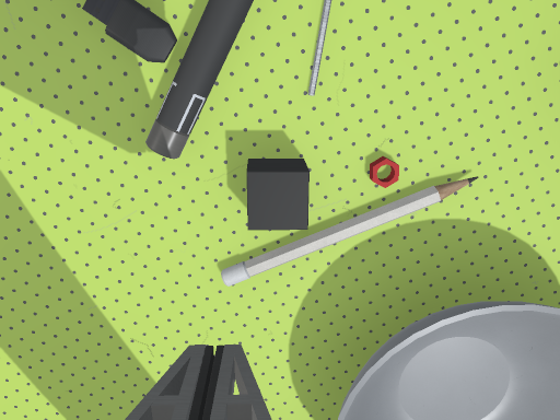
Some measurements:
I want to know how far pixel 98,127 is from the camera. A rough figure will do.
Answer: Around 0.21 meters
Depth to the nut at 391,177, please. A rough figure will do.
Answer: Around 0.22 meters
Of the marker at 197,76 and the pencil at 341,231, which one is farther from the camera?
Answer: The pencil
